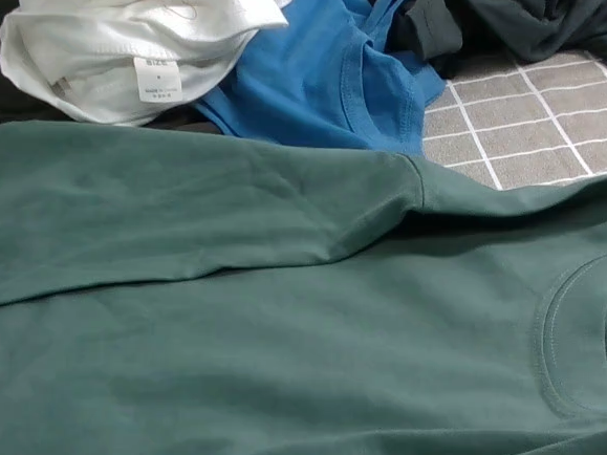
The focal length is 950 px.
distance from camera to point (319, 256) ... 46.8 cm
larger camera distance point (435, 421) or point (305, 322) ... Point (305, 322)
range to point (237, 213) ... 50.0 cm
